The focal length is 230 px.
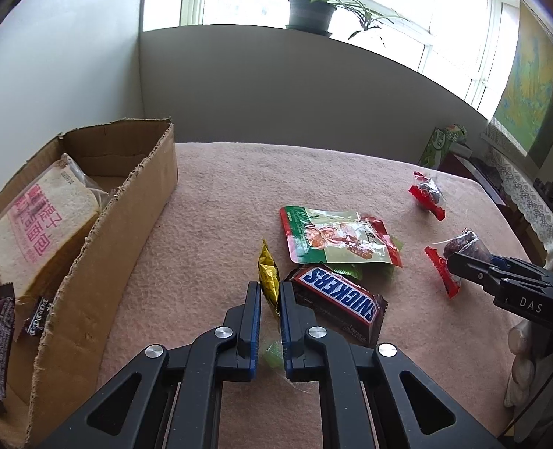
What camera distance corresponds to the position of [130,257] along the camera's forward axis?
12.4 cm

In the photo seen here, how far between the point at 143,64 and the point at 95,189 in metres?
0.613

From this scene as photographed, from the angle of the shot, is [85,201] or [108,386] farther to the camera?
[85,201]

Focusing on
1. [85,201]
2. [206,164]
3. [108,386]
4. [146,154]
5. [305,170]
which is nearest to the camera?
[108,386]

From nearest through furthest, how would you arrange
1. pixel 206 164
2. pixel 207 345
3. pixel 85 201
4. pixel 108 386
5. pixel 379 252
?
pixel 108 386 → pixel 207 345 → pixel 85 201 → pixel 379 252 → pixel 206 164

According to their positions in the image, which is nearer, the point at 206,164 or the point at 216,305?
the point at 216,305

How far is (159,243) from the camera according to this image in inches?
6.03

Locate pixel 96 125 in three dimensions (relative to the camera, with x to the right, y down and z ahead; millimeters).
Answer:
(-182, -103, 160)

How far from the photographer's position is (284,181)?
0.748 feet

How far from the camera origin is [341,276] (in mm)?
140

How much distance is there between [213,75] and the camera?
533 millimetres

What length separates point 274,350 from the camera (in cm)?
11.0

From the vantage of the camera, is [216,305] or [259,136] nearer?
[216,305]

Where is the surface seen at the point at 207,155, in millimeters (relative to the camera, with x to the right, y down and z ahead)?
(-78, -79, 241)

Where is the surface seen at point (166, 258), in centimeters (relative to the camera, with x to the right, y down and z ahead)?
(-7.8, 2.4, 14.6)

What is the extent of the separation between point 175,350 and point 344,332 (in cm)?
9.9

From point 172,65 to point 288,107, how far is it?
15.00 inches

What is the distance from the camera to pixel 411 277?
169 millimetres

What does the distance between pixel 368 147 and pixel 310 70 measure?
1.218ft

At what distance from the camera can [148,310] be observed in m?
0.117

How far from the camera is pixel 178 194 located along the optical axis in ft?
0.634

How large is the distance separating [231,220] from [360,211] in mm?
126

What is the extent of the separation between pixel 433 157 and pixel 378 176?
0.765 m
